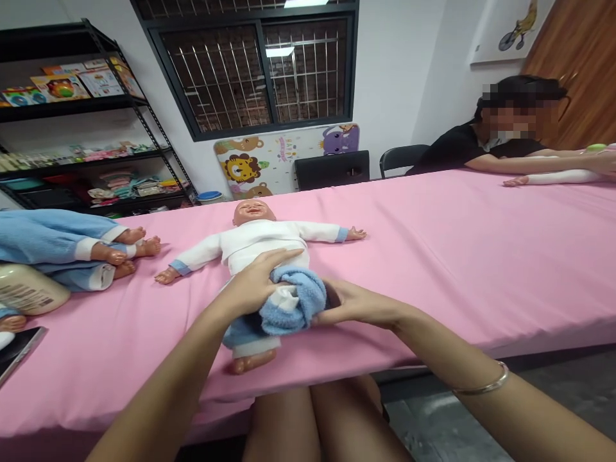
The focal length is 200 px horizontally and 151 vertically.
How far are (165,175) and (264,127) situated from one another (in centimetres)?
123.3

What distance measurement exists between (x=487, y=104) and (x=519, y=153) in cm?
35.0

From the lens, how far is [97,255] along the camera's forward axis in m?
0.379

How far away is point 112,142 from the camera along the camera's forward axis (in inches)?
68.25

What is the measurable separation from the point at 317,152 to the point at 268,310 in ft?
7.891

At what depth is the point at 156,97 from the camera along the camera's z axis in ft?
5.474

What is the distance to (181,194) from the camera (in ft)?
6.366

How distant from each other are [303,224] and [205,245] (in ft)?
0.787

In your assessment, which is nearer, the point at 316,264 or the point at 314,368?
the point at 314,368

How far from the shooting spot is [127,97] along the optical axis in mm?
1362

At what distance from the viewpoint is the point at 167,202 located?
6.634ft

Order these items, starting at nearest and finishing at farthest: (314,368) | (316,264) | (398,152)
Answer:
(314,368), (316,264), (398,152)

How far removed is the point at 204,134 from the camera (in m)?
1.864

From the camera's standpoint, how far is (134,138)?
1774 mm

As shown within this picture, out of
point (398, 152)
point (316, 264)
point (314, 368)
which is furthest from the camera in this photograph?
point (398, 152)

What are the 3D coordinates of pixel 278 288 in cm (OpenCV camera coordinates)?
(-3.2, 8.4, 22.1)

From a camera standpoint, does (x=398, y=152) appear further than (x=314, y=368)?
Yes

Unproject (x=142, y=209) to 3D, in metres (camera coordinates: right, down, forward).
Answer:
(-1.842, -0.317, 2.074)

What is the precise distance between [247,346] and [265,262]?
0.135 meters

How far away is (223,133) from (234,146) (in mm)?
184

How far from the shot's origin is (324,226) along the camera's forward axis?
50.4 centimetres

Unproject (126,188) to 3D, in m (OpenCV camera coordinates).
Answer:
(-1.893, -0.592, 1.919)
